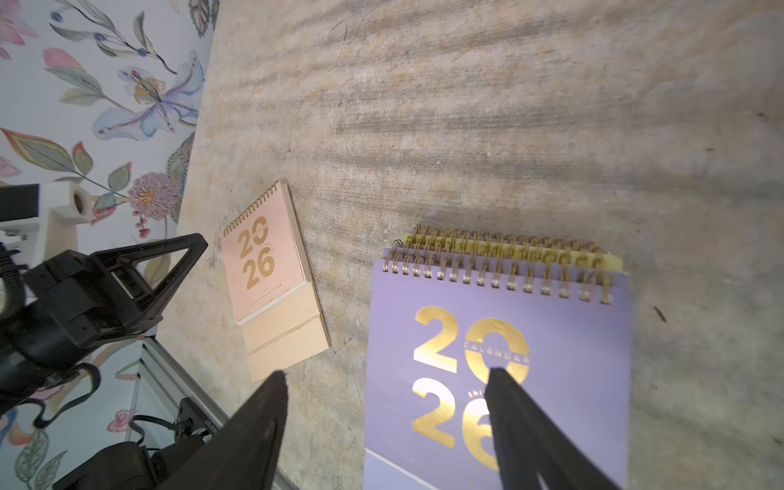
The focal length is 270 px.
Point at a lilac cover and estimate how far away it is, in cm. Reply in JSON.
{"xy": [578, 334], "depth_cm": 14.0}
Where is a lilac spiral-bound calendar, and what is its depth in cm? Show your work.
Location: (524, 305)
Opposite edges: (367, 358), (630, 368)
Size in pixels = √((630 − 367)² + (368 − 358)²) = 263 px
Actual size ≈ 15.0 cm
Depth = focal length × actual size / size in pixels = 270 × 15.0 / 263 = 15.4 cm
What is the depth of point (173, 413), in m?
0.469
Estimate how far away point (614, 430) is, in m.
0.131
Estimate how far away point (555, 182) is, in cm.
21.0
